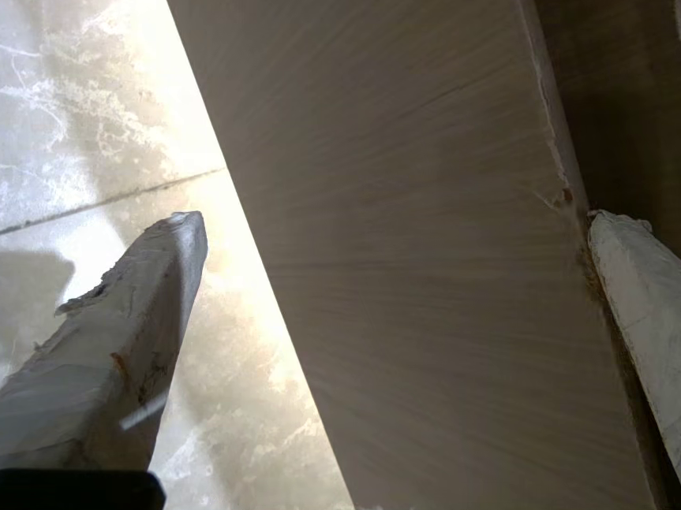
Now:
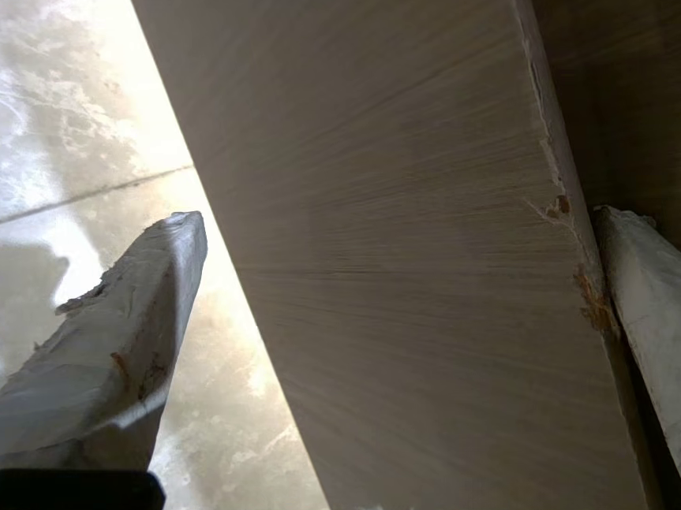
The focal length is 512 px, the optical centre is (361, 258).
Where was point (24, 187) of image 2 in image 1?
[63, 189]
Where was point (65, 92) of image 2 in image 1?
[102, 100]
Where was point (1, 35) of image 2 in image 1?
[45, 47]
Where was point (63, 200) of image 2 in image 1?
[98, 202]
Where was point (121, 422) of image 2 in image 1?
on the gripper
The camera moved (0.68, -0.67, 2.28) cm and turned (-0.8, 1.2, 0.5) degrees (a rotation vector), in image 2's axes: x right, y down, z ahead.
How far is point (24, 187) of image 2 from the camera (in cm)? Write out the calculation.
Match in image 1: (63, 189)
Lens distortion: small
With the camera's turn undone = (63, 189) rotated by (0.8, -1.2, -0.5) degrees = (47, 183)
Parallax in x = 47 − 24 = 23 px
Pixels from centre = 47 − 361 = -314 px
Depth = (focal length × move right − pixels from centre × move ahead) / parallax = (512 × 0.68 − (-314) × 2.28) / 23 = (348.16 − (-715.92)) / 23 = 1064.08 / 23 = 46.3 cm
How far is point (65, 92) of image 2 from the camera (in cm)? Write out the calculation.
Match in image 1: (102, 100)
Lens distortion: small
With the camera's turn undone = (102, 100) rotated by (0.8, -1.2, -0.5) degrees = (86, 93)
Parallax in x = 86 − 65 = 21 px
Pixels from centre = 86 − 361 = -275 px
Depth = (focal length × move right − pixels from centre × move ahead) / parallax = (512 × 0.68 − (-275) × 2.28) / 21 = (348.16 − (-627)) / 21 = 975.16 / 21 = 46.4 cm
